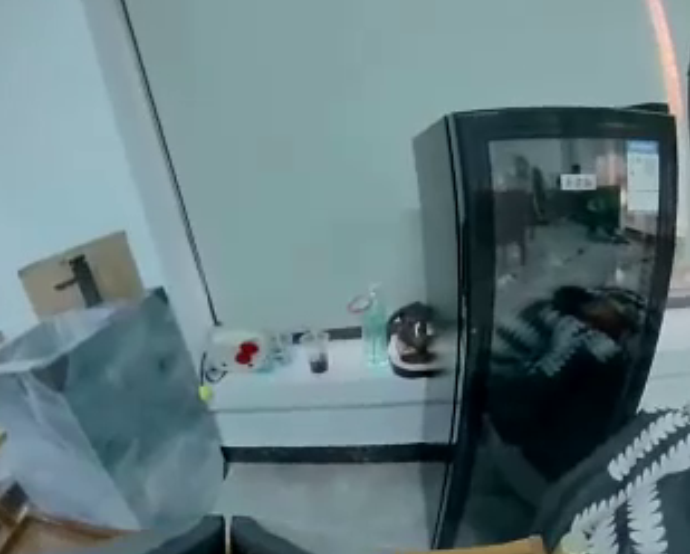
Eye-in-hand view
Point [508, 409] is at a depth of 65 cm.
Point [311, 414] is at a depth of 113 cm.
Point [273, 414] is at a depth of 114 cm.
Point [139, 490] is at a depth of 63 cm.
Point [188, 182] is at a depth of 112 cm.
